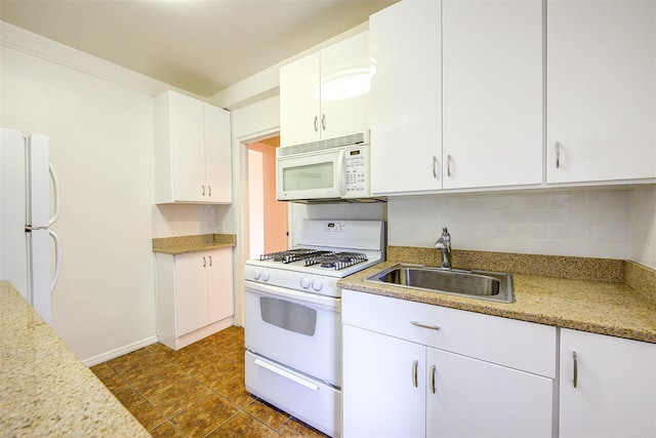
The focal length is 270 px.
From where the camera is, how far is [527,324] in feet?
3.08

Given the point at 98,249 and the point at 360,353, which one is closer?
the point at 360,353

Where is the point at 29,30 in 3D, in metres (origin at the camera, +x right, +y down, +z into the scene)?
(-2.09, -1.32, 1.90)

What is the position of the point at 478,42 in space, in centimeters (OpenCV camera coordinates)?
(69, -81, 124)

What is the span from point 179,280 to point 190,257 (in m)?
0.22

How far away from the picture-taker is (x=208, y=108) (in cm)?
272

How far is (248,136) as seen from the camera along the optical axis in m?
2.81

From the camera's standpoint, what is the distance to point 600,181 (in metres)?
1.04

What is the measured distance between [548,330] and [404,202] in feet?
3.57

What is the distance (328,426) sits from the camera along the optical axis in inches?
57.6

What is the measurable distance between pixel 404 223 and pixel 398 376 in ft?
3.15

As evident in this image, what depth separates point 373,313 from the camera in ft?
4.10

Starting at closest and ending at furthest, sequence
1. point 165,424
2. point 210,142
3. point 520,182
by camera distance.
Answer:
point 520,182, point 165,424, point 210,142

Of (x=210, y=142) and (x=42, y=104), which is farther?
(x=210, y=142)

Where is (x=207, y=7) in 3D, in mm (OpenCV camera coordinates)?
(-769, -1348, 1733)

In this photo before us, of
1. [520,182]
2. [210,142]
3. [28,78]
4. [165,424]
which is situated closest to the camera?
[520,182]

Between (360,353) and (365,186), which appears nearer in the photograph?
(360,353)

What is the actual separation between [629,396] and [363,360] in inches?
35.1

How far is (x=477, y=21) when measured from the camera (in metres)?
1.24

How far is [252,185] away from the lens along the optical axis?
361 cm

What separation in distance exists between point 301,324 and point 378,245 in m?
0.75

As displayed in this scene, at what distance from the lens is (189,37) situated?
6.64 feet

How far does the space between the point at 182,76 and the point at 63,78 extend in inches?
34.1
